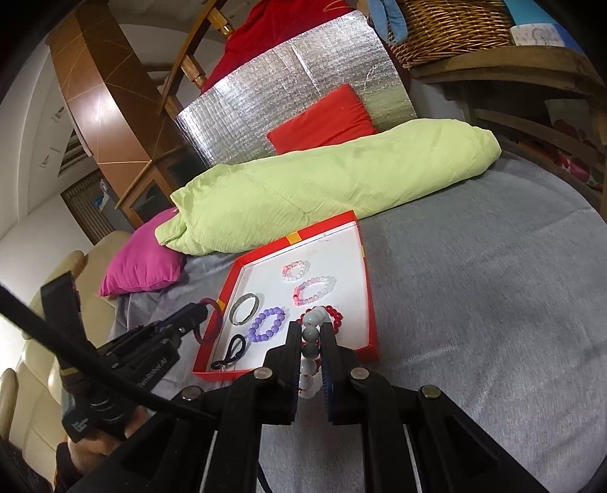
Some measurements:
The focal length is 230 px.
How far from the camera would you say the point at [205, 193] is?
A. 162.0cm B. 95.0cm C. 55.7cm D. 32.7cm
C. 55.7cm
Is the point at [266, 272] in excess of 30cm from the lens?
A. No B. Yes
B. Yes
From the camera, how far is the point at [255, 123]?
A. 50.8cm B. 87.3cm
B. 87.3cm
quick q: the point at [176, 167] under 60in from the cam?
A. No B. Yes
B. Yes
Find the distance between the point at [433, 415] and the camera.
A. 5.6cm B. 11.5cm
A. 5.6cm
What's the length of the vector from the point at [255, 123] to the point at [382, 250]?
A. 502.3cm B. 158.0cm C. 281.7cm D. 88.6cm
D. 88.6cm
